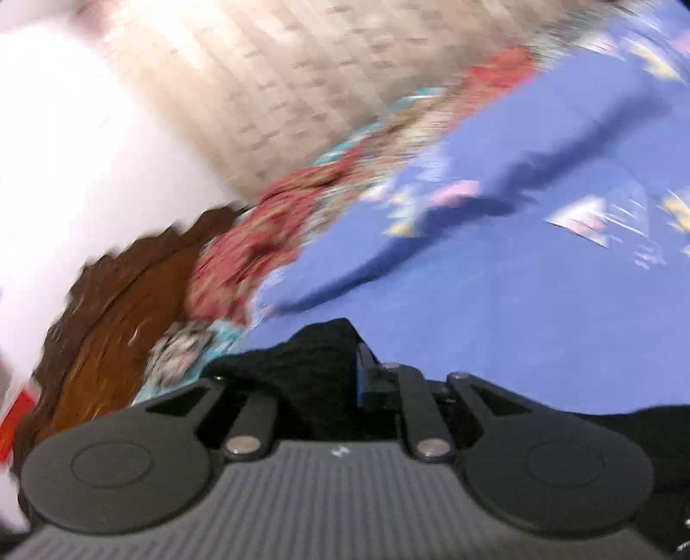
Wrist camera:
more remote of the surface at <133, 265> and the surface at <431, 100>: The surface at <133, 265>.
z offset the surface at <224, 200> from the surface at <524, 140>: 117.3 cm.
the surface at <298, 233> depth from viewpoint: 100.8 cm.
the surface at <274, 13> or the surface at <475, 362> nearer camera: The surface at <475, 362>.
